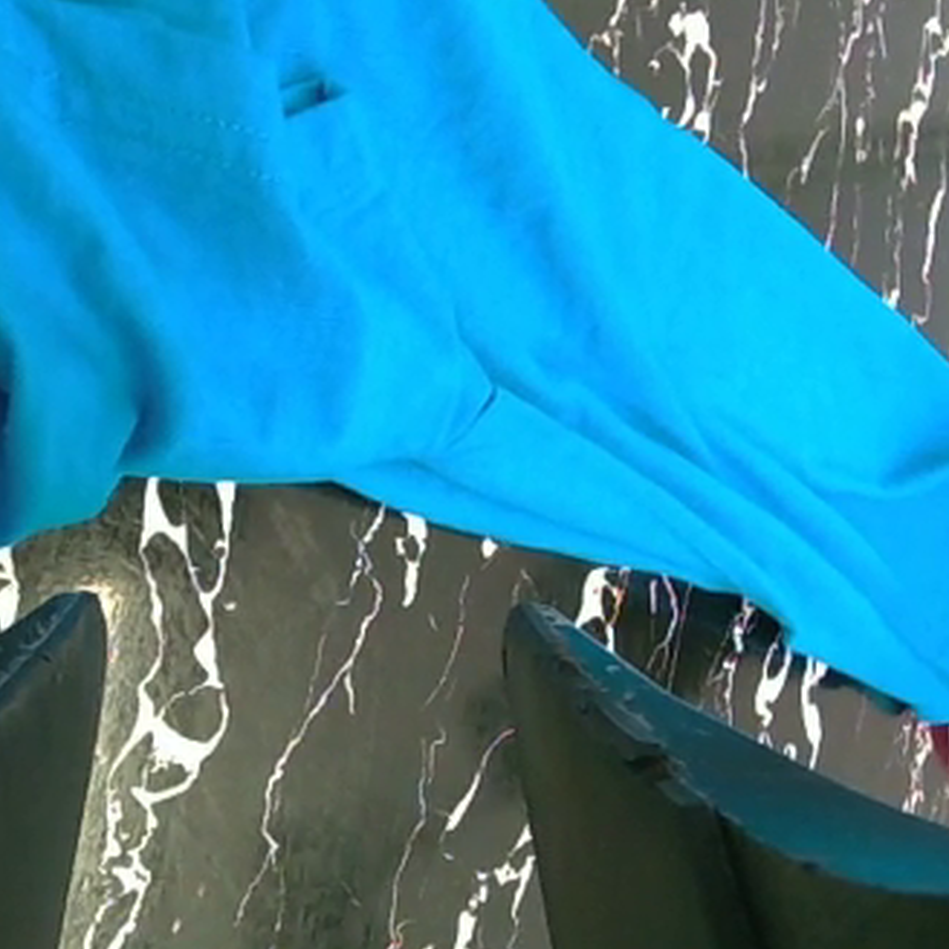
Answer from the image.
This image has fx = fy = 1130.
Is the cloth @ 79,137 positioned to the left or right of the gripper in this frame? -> My answer: left.
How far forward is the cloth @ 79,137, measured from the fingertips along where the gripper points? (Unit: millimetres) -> Roughly 83 millimetres ahead of the tips.
